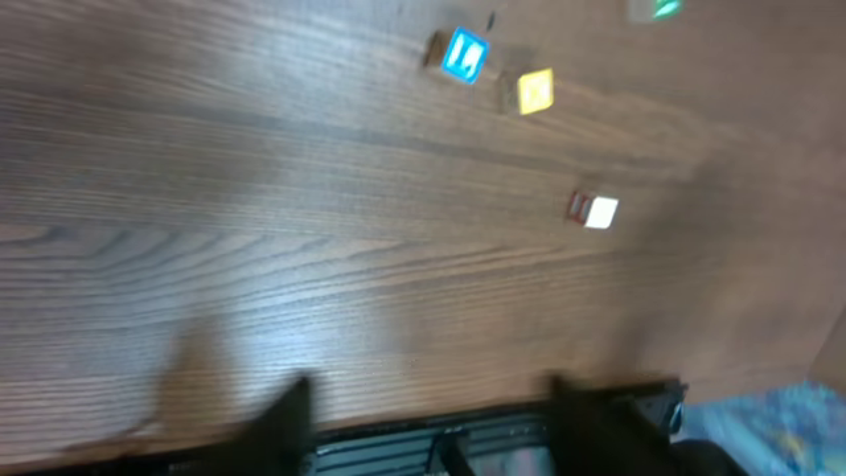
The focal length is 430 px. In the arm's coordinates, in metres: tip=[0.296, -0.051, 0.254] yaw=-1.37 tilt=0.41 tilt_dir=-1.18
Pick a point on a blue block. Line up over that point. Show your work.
Blue block: at (468, 48)
Spot straight below the gripper: (286, 160)
Error right in the image ≈ 0.133 m
Error up in the image ≈ 0.080 m
Image right, in the arm's axes = (cos(yaw), sin(yaw)) = (cos(-1.37), sin(-1.37)) = (0.199, -0.980)
Image up, in the arm's axes = (-sin(yaw), cos(yaw)) = (0.980, 0.199)
Move = error right × image right + error up × image up = 0.133 × (0.199, -0.980) + 0.080 × (0.980, 0.199) = (0.105, -0.114) m
Goal = tip + move = (0.296, -0.051) + (0.105, -0.114) = (0.401, -0.165) m
Length of the move = √(0.105² + (-0.114)²) = 0.155 m
Lined up before the move (within 0.02 m)? 0.155 ≥ 0.02, so no
